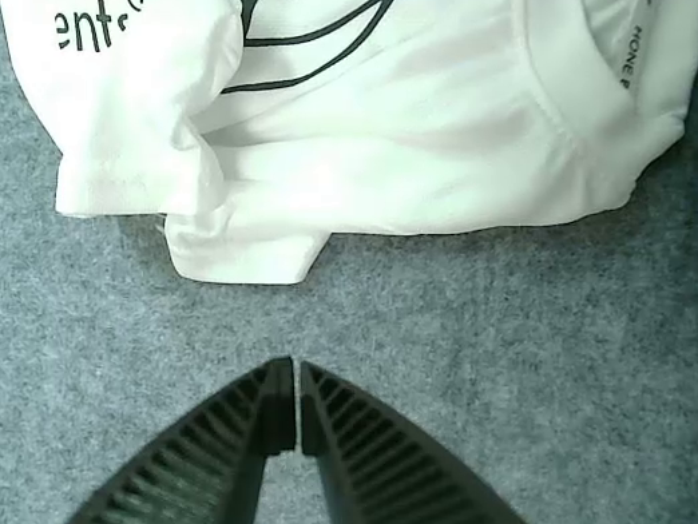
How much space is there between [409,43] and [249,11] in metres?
0.062

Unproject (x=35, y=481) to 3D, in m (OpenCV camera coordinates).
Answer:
(-0.143, 0.100, 0.270)

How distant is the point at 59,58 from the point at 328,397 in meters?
0.182

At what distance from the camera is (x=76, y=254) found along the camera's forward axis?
25.1 cm

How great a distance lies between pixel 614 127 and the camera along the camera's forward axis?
0.187m

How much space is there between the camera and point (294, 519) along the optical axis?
245 millimetres

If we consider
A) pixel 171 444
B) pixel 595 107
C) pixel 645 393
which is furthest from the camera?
pixel 645 393

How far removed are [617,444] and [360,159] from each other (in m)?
0.132

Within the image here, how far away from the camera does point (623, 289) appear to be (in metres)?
0.206

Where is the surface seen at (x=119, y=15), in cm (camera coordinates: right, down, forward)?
(-7.9, -8.4, 20.7)

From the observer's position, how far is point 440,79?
0.649 ft

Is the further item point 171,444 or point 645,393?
point 645,393

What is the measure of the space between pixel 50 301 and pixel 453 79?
18.9 centimetres

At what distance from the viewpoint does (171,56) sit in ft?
0.621

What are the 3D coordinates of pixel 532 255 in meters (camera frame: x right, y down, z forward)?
(0.064, -0.002, 0.212)

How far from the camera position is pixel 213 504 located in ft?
0.282

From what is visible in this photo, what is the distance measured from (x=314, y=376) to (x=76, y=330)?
0.168 m

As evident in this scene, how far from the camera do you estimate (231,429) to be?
0.106 m

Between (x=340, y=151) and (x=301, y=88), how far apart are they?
0.087 feet

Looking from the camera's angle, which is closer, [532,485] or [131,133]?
[131,133]

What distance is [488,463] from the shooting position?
0.223 metres

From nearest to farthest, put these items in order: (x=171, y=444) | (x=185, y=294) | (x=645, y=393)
1. (x=171, y=444)
2. (x=645, y=393)
3. (x=185, y=294)

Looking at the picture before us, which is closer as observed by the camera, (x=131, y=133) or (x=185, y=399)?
(x=131, y=133)
